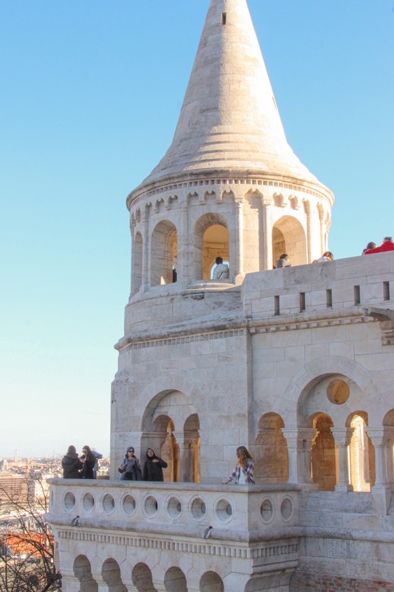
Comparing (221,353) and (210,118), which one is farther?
(210,118)

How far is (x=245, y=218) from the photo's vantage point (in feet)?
58.9

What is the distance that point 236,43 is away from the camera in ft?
65.3

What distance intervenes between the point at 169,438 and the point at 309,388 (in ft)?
19.1

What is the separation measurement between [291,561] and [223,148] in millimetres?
9208

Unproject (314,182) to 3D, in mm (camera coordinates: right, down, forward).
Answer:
(2702, -2615, 18797)

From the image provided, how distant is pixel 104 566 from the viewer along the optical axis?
14.7m

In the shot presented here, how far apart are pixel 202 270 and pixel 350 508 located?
6.75 meters

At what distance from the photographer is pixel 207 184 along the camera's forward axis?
17938 mm

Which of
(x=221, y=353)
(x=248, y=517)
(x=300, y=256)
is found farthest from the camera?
(x=300, y=256)

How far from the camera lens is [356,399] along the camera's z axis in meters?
13.5

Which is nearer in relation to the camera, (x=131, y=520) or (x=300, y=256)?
(x=131, y=520)

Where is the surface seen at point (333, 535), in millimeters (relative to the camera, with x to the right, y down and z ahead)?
(2206, 3857, 13133)

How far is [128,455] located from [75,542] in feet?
6.19

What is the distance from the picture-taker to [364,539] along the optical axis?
12781 millimetres

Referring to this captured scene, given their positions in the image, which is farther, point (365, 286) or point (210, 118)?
point (210, 118)

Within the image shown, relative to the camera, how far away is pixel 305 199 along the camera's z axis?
1869 cm

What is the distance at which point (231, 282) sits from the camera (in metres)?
17.6

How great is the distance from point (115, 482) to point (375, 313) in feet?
18.1

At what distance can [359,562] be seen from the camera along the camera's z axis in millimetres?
12828

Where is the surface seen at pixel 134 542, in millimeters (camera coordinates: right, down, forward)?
(-1088, 4288, 14156)

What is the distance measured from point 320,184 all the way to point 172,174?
3539 millimetres

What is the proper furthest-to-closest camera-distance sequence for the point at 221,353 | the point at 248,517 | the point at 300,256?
the point at 300,256 > the point at 221,353 > the point at 248,517
